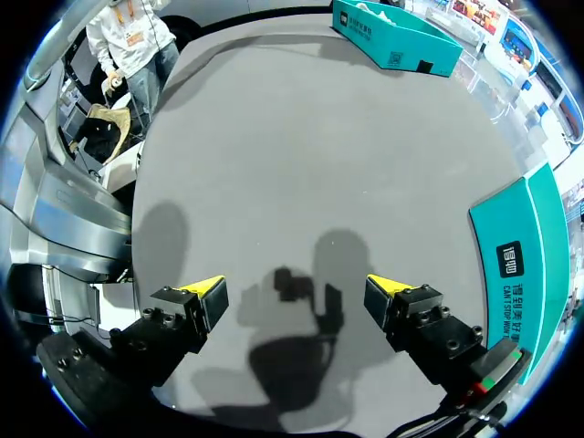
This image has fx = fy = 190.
- Is the spot at (324, 372) nearer the camera than the spot at (215, 89), or is it the reverse?
= spot at (324, 372)
- Which is the closer of the two, the spot at (187, 202) or the spot at (387, 320)?
= spot at (387, 320)
- I'm checking: the spot at (462, 210) further than 11 cm from the camera? True or false?
= true
- How far is the spot at (427, 67) from where the picture was taken in cm?
= 34
- How far away from the viewer does the spot at (385, 67) sit in cm?
= 36
- Can you estimate how far the spot at (385, 67) is from the spot at (427, 67) in cm?
= 15
- How far does the spot at (462, 210) sit from the spot at (187, 202) in cm?
= 47
- From the spot at (215, 89), how far is the spot at (324, 372) in cm?
= 59
